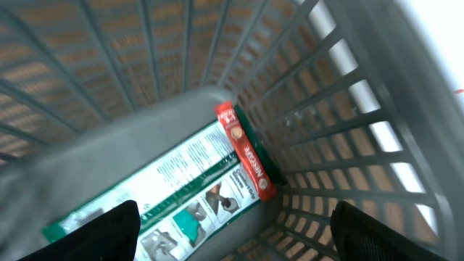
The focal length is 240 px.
The narrow red foil stick sachet at x=266, y=189 lies roughly twenty-six centimetres from the fingertips.
